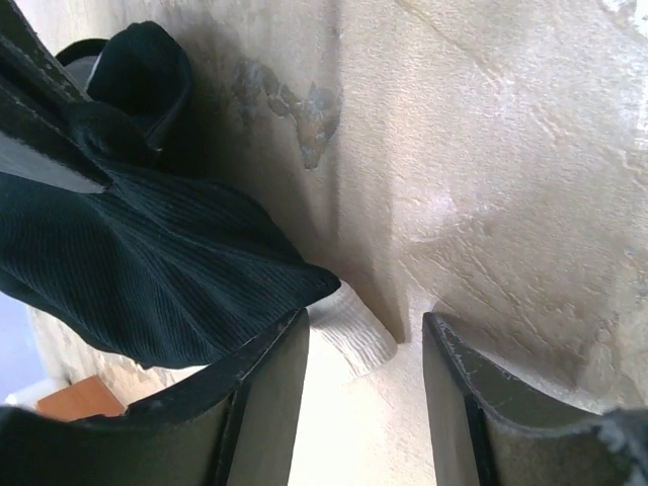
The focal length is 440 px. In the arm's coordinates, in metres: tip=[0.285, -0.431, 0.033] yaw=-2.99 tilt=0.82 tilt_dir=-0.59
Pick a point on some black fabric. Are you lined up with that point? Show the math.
Black fabric: pixel (158, 262)
Where the gripper would land if lowered vertically: (395, 299)
Gap right in the image ≈ -0.077 m
Gap up in the image ≈ 0.010 m
Image right, in the arm's axes = (cos(yaw), sin(yaw)) = (cos(-2.99), sin(-2.99)) = (-0.989, -0.151)
Image up, in the arm's axes = (-sin(yaw), cos(yaw)) = (0.151, -0.989)
Move = gap right × image right + gap up × image up = -0.077 × (-0.989, -0.151) + 0.010 × (0.151, -0.989) = (0.078, 0.002) m
Target = tip + move = (0.285, -0.431) + (0.078, 0.002) = (0.363, -0.429) m
Length of the move = √(0.078² + 0.002²) = 0.078 m
Lined up (within 0.02 m)? 0.078 ≥ 0.02, so no
